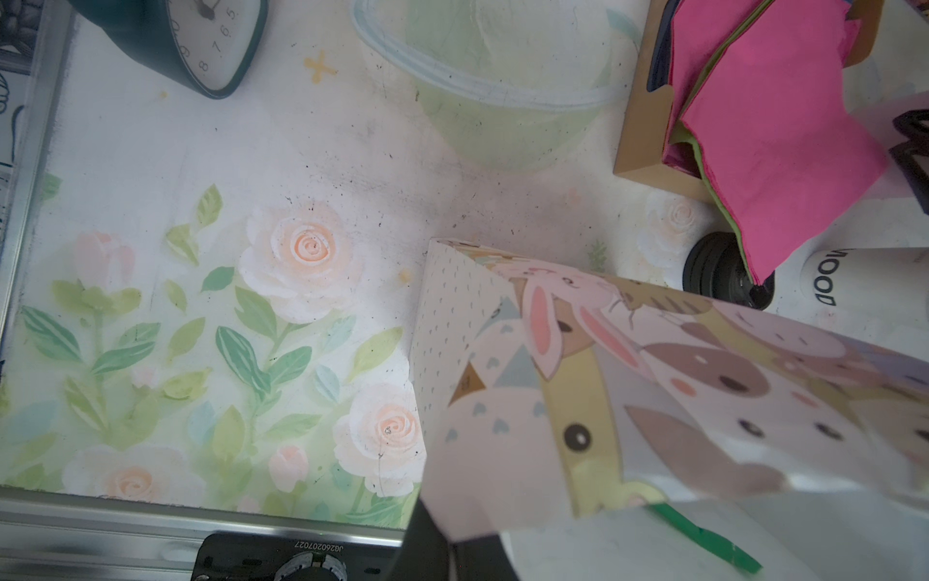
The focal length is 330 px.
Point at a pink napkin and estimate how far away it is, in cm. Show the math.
Pixel: (791, 158)
Opposite edges: (749, 28), (835, 218)
Size in the image = √((835 − 749)² + (218 − 28)²) = 209 px
Real size ≈ 19.8 cm
Depth = focal length × real size / size in the image = 330 × 19.8 / 209 = 31.3 cm
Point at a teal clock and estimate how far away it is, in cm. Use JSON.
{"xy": [191, 39], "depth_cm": 19.8}
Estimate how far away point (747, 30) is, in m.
0.291
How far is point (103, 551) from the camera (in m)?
0.267
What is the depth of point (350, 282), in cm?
28.3
